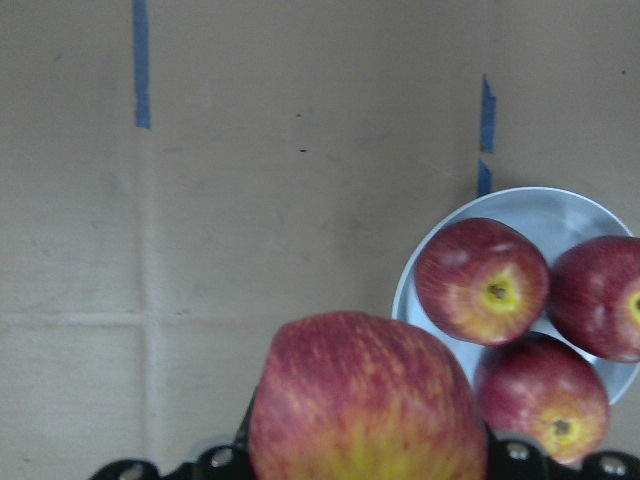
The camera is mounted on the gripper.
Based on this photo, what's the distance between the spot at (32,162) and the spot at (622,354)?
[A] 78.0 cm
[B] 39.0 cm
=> B
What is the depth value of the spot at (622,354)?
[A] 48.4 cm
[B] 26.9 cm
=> B
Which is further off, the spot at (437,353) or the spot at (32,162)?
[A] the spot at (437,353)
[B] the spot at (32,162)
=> B
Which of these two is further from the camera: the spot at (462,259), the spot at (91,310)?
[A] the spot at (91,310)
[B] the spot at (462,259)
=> A
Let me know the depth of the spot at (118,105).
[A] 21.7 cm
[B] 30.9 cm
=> B
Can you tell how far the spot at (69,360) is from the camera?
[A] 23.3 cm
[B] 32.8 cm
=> B
